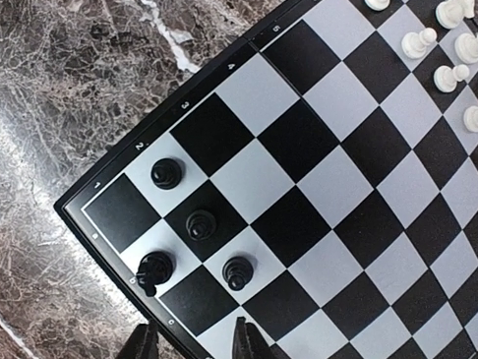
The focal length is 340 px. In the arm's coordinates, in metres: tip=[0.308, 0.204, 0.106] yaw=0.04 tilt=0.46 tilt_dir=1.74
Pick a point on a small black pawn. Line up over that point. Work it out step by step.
Small black pawn: at (165, 171)
Going straight down, the gripper lands at: (205, 268)
Error right in the picture ≈ -0.019 m
Error up in the picture ≈ 0.051 m
Picture right, in the arm's axes = (cos(yaw), sin(yaw)) = (cos(0.04), sin(0.04)) = (0.999, 0.040)
Picture up, in the arm's axes = (-sin(yaw), cos(yaw)) = (-0.040, 0.999)
Move = error right · picture right + error up · picture up = -0.019 · (0.999, 0.040) + 0.051 · (-0.040, 0.999) = (-0.021, 0.050) m
Goal = tip + move = (0.308, 0.204) + (-0.021, 0.050) = (0.287, 0.254) m
Distance to move = √((-0.021)² + 0.050²) = 0.054 m
Lined up before moving (within 0.02 m)? 0.054 ≥ 0.02, so no
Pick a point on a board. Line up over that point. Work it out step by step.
Board: at (339, 175)
Going straight down, the gripper lands at: (205, 268)
Error right in the picture ≈ 0.070 m
Error up in the picture ≈ 0.048 m
Picture right, in the arm's axes = (cos(yaw), sin(yaw)) = (cos(0.04), sin(0.04)) = (0.999, 0.040)
Picture up, in the arm's axes = (-sin(yaw), cos(yaw)) = (-0.040, 0.999)
Move = error right · picture right + error up · picture up = 0.070 · (0.999, 0.040) + 0.048 · (-0.040, 0.999) = (0.068, 0.051) m
Goal = tip + move = (0.308, 0.204) + (0.068, 0.051) = (0.376, 0.255) m
Distance to move = √(0.068² + 0.051²) = 0.085 m
Lined up before moving (within 0.02 m)? 0.085 ≥ 0.02, so no
